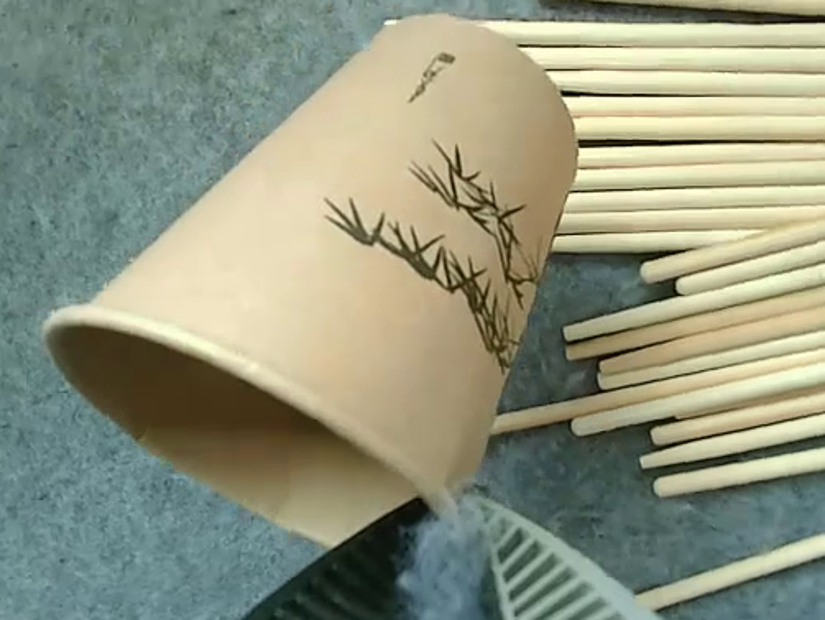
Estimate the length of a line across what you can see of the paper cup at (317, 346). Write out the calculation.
Actual size ≈ 10.2 cm
Edge pixels: (178, 467), (572, 126)
Size in the image = √((572 − 178)² + (467 − 126)²) = 521 px
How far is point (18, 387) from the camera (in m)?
0.28
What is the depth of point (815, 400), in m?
0.20
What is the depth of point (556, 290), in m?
0.21
